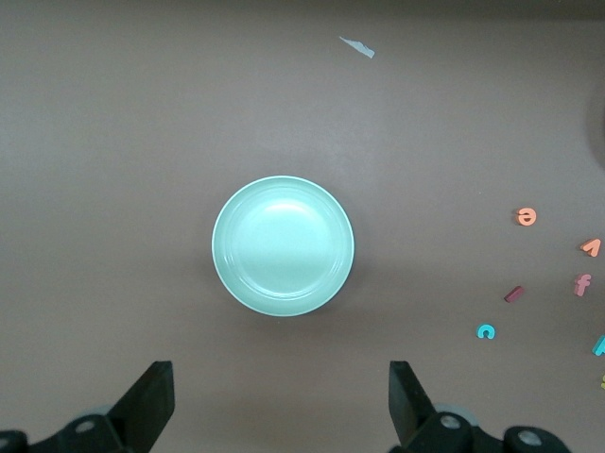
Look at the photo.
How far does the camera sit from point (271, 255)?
0.528 m.
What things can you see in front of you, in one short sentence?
There is a mint-green plate, several small colourful letter shapes and a pale scrap on a grey surface.
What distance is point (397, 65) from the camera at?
0.507 m.
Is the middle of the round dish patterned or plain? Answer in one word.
Plain
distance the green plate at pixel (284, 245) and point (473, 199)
0.278 m.
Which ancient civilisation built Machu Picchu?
The Inca built Machu Picchu in the 15th century.
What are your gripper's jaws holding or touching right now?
Nothing, they look empty
